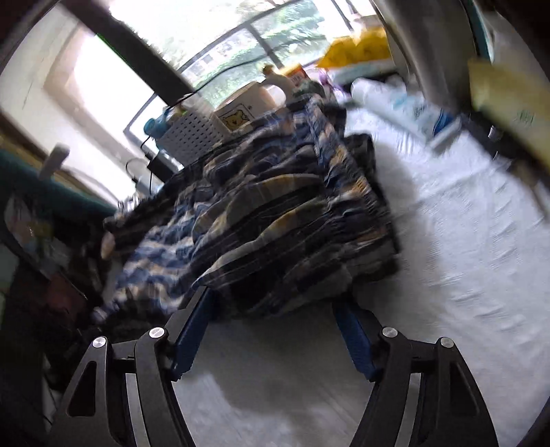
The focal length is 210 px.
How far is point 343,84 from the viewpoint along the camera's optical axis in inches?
8.14

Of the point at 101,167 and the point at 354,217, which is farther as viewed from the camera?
the point at 101,167

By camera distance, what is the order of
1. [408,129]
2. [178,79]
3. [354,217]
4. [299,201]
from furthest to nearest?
[178,79], [408,129], [299,201], [354,217]

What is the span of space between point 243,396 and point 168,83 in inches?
20.81

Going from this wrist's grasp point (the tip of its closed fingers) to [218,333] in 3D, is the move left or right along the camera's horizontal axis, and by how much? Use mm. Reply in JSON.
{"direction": "left", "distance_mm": 45}

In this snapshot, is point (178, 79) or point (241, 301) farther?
point (178, 79)

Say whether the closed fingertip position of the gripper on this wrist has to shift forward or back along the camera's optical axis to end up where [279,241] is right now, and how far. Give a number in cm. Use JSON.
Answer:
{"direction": "back", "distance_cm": 3.2}

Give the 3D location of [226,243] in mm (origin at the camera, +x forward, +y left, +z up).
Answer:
(121, 28, -5)

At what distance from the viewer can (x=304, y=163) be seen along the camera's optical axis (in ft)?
0.41

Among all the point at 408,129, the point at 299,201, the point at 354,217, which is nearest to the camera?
the point at 354,217

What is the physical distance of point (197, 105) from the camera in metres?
0.29

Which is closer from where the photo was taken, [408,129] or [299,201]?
[299,201]

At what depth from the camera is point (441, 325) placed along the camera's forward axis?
7.3cm

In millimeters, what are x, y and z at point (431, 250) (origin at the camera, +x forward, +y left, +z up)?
(96, -91, -9)

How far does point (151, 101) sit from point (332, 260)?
2.12m

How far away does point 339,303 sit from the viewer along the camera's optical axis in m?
0.09

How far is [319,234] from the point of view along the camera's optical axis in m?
0.09

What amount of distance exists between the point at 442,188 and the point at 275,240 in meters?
0.12

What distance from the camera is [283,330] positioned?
0.405ft

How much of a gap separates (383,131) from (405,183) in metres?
0.07

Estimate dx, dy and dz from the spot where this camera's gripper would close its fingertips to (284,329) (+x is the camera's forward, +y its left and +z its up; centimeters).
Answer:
(-0.6, -0.6, -2.4)

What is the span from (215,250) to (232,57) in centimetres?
189.2

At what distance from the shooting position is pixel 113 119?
4.525 feet

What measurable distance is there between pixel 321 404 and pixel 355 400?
0.064 feet

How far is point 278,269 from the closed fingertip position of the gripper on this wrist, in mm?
38

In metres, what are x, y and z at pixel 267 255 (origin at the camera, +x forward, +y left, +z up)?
(0.098, 0.003, -0.010)

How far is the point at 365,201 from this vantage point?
86mm
